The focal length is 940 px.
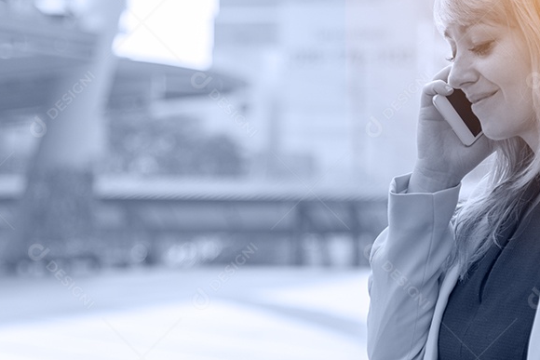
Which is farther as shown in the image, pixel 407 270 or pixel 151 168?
pixel 151 168

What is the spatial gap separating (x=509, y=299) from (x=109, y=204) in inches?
942

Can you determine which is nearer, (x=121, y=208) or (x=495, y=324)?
(x=495, y=324)

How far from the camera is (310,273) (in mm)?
19353

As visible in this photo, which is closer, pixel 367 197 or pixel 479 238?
pixel 479 238

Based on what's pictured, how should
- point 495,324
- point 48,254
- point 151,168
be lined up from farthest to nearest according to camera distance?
point 151,168
point 48,254
point 495,324

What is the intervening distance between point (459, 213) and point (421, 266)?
0.16 m

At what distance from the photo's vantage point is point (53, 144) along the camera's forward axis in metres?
18.3

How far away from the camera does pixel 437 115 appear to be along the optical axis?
149 centimetres

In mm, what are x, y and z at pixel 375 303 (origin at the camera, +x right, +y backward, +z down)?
(170, -1510, 199)

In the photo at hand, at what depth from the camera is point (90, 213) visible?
18.5 metres

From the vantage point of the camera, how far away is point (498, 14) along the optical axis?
4.18ft

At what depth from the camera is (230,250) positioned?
24876mm

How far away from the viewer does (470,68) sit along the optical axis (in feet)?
4.32

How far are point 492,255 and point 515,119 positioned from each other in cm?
23

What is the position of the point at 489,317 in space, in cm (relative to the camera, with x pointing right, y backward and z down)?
(31, -134, 20)

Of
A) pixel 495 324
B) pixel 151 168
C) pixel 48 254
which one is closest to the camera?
pixel 495 324

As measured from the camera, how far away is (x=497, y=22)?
1279mm

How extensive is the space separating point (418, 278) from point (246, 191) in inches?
936

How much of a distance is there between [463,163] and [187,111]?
22.7m

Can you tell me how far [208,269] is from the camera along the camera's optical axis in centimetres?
2131

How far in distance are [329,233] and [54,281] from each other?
33.4ft

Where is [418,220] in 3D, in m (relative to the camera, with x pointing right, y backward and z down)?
(0.23, -1.48, 0.06)
